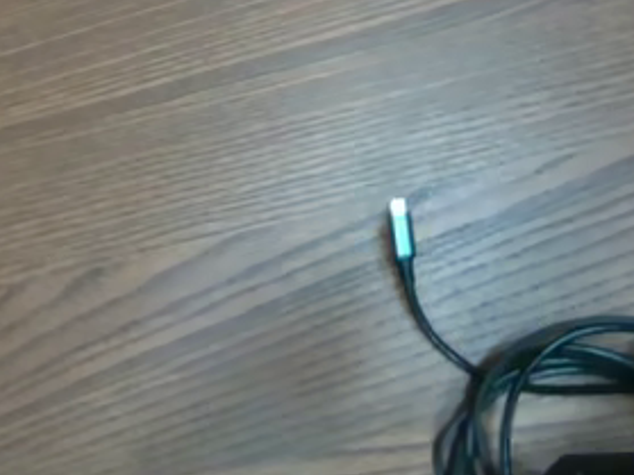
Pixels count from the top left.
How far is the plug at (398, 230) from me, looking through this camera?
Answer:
approximately 0.388 m
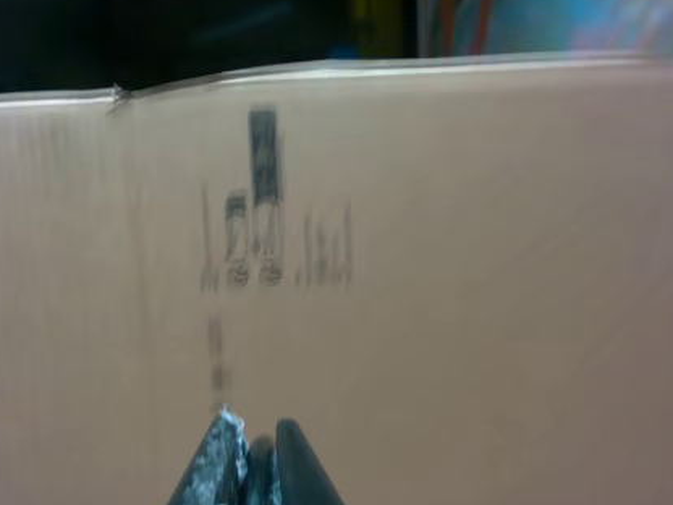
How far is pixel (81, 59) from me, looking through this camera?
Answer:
approximately 1.927 m
